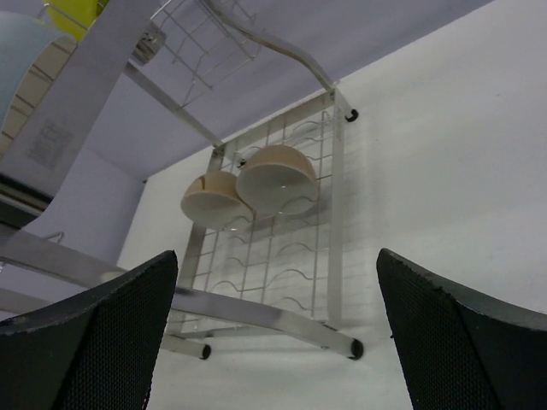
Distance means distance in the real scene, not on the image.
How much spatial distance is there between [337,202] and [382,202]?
0.064 m

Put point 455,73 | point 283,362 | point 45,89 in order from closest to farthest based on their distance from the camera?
point 45,89 < point 283,362 < point 455,73

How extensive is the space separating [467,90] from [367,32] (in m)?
0.229

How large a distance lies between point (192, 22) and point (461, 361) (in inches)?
25.06

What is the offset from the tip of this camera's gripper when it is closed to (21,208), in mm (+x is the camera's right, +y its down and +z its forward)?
(-143, -19, 37)

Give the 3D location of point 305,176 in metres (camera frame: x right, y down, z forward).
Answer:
(0.034, -0.045, 0.449)

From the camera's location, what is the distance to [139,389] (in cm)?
10.8

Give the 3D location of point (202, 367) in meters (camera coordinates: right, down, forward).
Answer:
(-0.122, 0.246, 0.522)

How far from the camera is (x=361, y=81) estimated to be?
0.610 meters

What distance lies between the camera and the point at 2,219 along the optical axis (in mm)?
192

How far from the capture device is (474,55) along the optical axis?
1.575 feet

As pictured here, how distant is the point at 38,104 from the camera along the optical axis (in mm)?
179

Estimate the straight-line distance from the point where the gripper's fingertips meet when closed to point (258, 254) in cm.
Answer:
35.0

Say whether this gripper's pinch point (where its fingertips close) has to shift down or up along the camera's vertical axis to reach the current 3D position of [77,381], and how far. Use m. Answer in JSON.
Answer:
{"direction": "down", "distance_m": 0.021}

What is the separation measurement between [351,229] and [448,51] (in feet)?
1.045

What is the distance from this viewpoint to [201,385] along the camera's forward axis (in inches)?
19.89

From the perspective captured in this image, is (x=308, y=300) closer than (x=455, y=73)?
Yes

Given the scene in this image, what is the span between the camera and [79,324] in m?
0.076

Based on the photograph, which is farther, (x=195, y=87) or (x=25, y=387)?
(x=195, y=87)

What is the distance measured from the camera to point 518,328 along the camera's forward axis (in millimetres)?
61

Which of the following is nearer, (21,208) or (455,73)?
(21,208)

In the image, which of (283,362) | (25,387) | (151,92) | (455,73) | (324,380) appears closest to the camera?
(25,387)

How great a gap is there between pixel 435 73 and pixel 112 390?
0.568 meters

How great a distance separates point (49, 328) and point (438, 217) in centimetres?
41.1

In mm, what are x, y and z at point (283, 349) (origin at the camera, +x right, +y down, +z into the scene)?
(4, 186, 447)

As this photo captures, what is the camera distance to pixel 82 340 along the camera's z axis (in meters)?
0.077

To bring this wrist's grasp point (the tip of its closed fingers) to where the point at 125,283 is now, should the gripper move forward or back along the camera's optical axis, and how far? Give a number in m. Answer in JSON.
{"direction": "back", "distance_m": 0.046}
